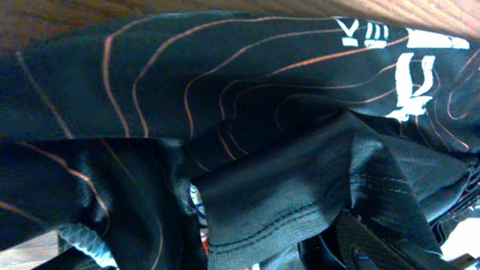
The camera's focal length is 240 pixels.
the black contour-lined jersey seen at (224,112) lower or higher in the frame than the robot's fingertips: higher
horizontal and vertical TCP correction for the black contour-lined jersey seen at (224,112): left: 5mm; up: 40mm
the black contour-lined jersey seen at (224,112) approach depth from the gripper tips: 14mm
